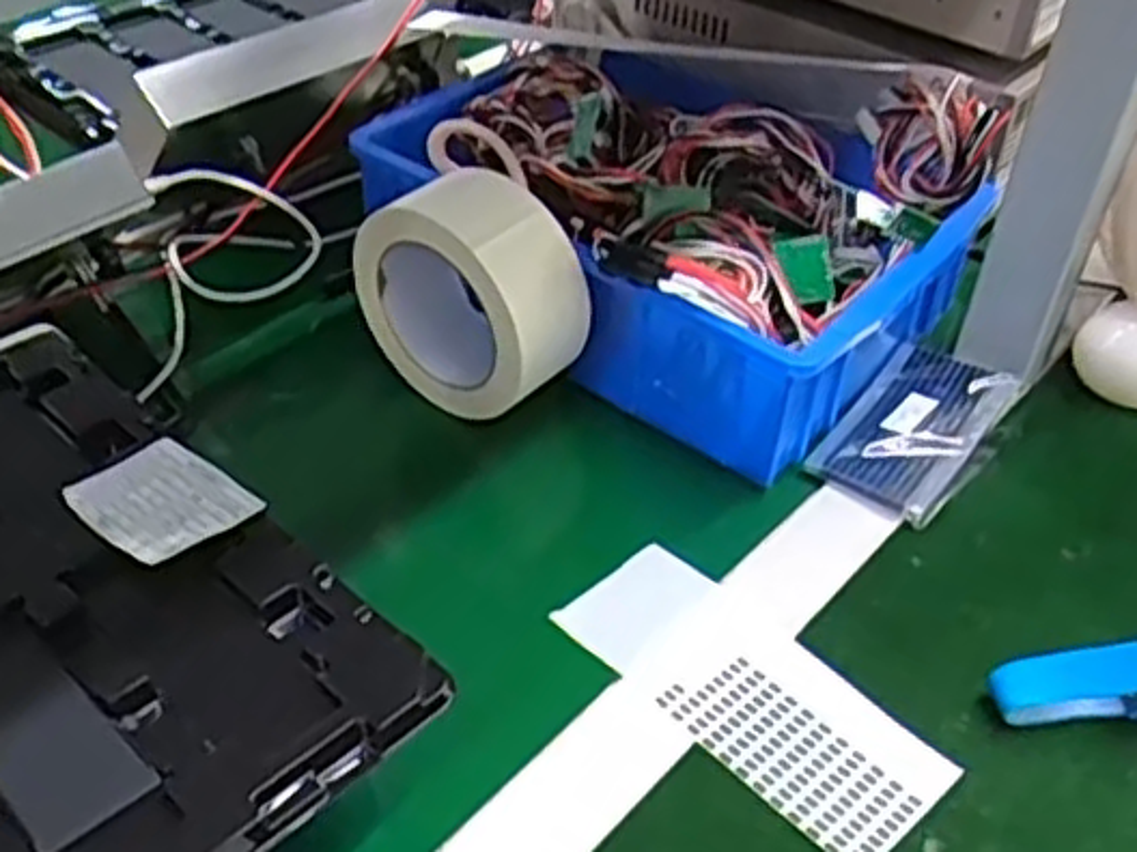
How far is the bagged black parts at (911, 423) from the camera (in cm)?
60.5
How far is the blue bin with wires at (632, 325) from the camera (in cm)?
65.4
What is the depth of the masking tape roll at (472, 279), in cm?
59.4
